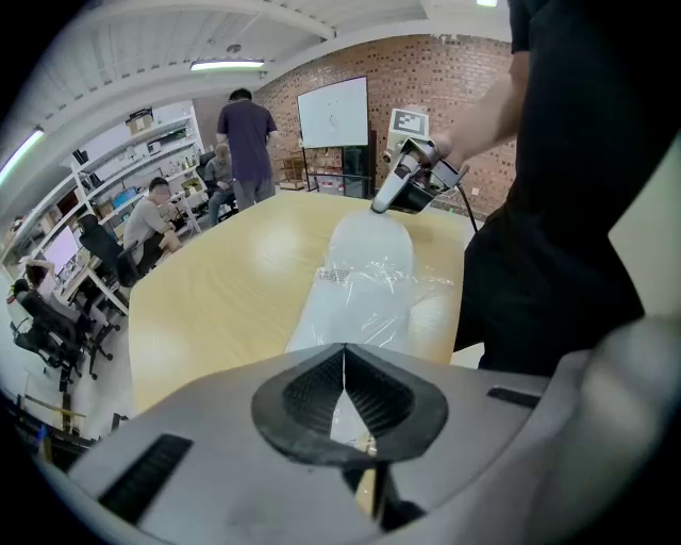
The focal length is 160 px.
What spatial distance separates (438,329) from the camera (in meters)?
0.15

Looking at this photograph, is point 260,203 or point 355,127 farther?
point 355,127

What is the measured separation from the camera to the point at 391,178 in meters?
0.23

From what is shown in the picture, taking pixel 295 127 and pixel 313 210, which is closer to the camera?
pixel 313 210

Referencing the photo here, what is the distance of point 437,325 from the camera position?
0.16 metres

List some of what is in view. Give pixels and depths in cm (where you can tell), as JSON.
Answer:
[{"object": "plastic bag", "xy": [431, 285], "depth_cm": 20.1}, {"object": "table", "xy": [213, 299], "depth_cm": 20.4}, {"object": "white shoe", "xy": [367, 265]}]

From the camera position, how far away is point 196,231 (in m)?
2.08

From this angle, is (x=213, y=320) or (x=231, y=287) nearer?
(x=213, y=320)

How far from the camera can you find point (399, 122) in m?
0.20

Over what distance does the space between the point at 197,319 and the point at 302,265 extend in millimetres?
179

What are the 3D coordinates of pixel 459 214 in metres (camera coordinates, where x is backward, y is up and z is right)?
(-2.067, 0.803, 1.783)

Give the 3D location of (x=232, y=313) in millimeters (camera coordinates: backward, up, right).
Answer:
(-187, -63, -147)

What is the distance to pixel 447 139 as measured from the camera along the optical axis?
0.21 meters

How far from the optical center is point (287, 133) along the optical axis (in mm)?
2698

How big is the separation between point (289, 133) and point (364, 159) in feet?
6.56

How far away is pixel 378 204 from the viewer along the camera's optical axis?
0.24 meters

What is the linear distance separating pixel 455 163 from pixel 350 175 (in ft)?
7.66

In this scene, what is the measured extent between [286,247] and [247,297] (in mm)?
119
